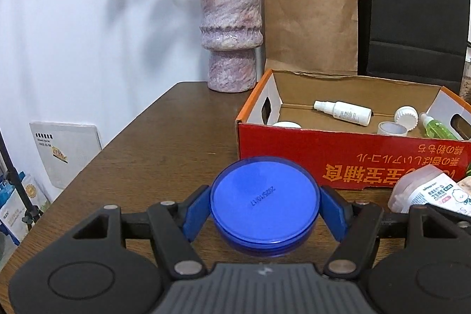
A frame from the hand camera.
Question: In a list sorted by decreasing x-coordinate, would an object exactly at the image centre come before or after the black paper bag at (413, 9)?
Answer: after

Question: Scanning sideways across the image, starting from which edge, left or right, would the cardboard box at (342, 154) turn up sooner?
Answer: right

